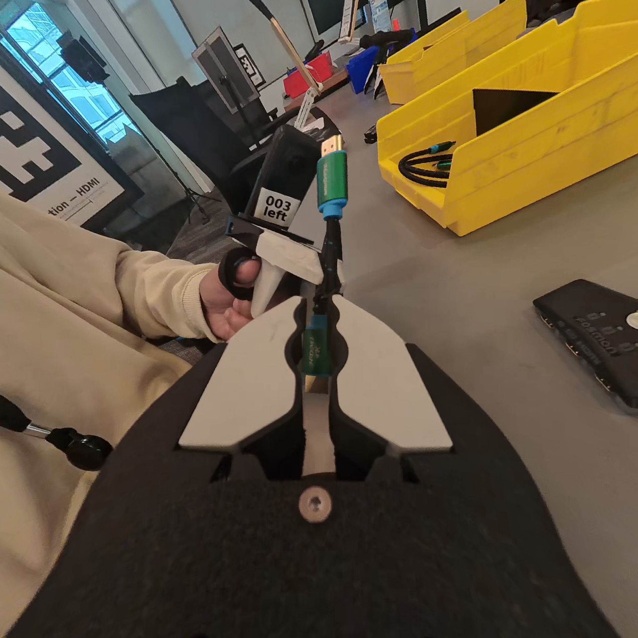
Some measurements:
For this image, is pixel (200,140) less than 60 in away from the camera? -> Yes.
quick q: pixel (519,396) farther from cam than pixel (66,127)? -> No.
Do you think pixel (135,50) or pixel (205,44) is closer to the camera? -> Pixel (205,44) is nearer the lens.
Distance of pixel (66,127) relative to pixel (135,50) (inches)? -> Somewhere around 199.9 in.
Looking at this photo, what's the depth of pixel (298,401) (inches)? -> 2.9 in or so.
